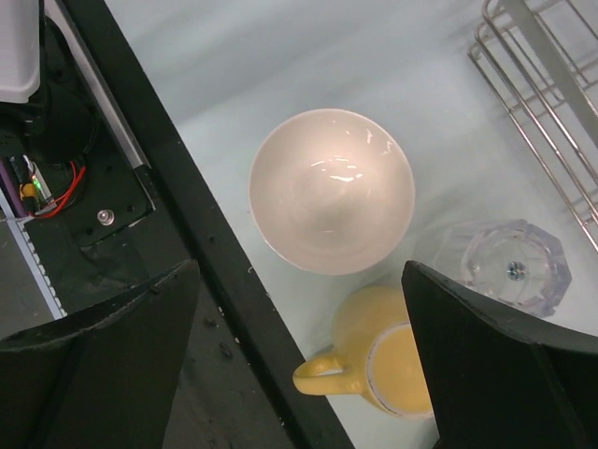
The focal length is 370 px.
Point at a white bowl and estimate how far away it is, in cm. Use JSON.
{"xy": [333, 187], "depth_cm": 32.3}
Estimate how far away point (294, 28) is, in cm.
33.9
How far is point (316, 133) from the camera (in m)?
0.290
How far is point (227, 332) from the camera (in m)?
0.310
